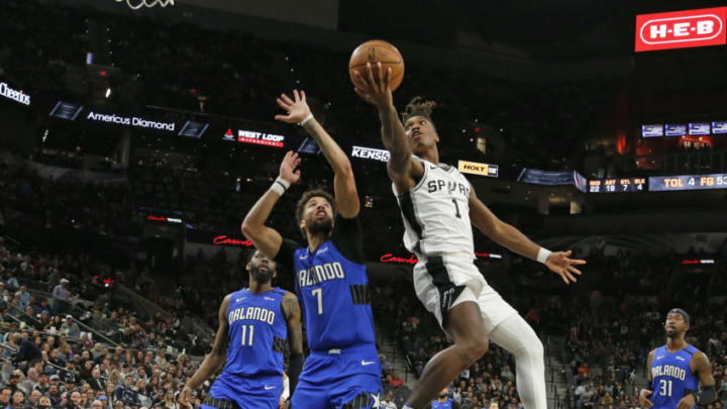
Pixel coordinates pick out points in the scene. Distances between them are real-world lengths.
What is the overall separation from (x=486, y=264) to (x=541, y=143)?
942cm

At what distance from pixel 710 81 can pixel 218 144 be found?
94.0 feet

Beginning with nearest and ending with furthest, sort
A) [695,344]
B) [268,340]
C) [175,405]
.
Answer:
[268,340] → [175,405] → [695,344]

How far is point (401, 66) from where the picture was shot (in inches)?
235

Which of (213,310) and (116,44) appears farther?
(116,44)

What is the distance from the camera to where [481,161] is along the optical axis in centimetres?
4375

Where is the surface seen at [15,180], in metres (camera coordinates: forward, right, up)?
(30.44, -12.90, 0.90)

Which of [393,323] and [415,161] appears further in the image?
[393,323]

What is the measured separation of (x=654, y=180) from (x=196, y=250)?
23.7 meters

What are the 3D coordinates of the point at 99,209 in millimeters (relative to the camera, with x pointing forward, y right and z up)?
(33156, -10669, -204)

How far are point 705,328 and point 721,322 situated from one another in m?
0.85

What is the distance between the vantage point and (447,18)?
50.9 metres

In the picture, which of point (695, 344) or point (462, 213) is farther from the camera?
point (695, 344)

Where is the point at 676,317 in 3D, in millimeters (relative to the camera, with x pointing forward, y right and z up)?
(10461, 3984, -1442)

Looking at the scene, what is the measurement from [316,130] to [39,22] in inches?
1440

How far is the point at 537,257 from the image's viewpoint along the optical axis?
6777 millimetres

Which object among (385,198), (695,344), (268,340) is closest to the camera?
(268,340)

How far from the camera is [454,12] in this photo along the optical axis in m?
50.9

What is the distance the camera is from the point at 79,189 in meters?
33.7

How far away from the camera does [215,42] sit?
43469 mm

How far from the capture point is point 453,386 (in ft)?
87.1

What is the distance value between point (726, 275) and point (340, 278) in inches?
1423

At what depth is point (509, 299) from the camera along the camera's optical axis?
39688 millimetres
